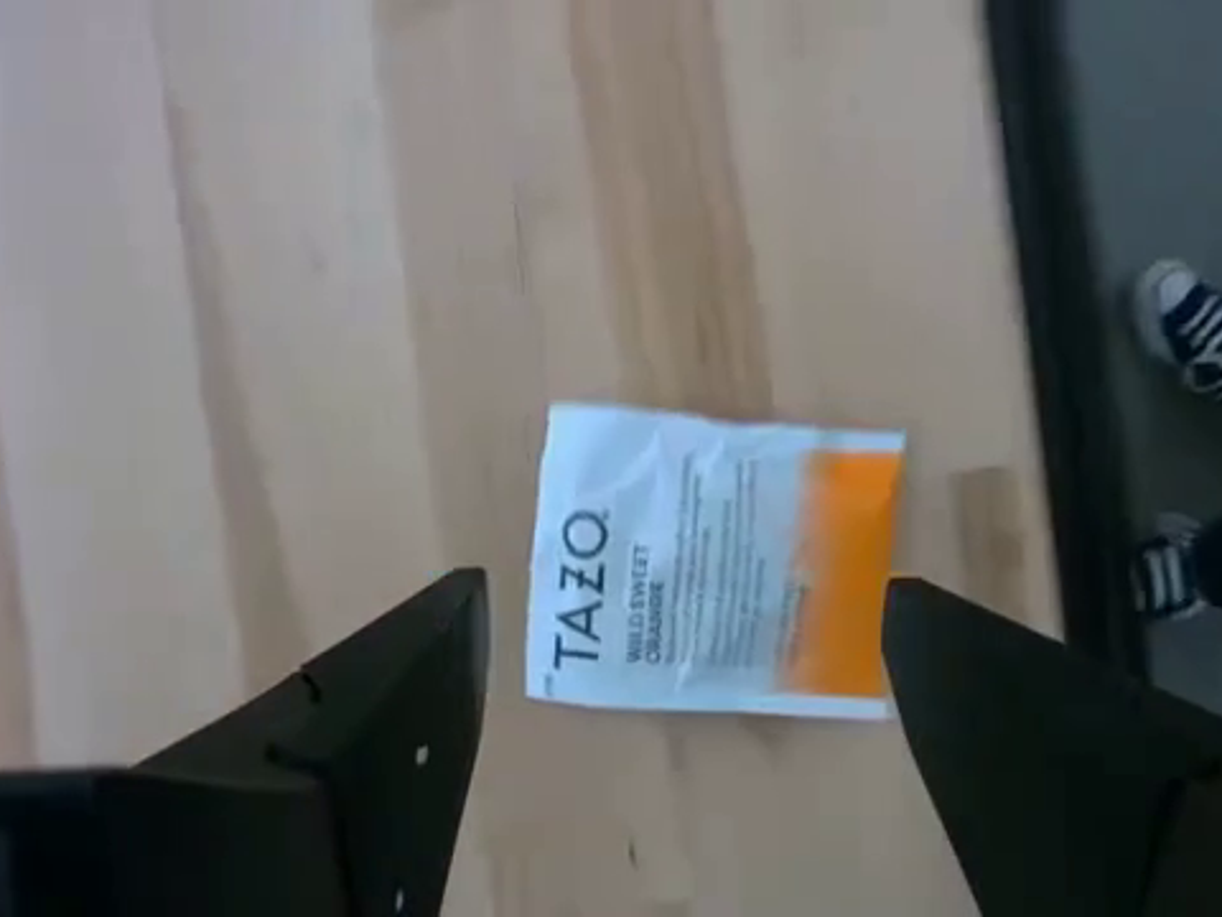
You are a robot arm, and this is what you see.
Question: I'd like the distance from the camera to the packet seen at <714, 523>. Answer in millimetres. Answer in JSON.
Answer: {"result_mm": 202}

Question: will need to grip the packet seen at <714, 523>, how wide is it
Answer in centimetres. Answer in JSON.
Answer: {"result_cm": 8.8}

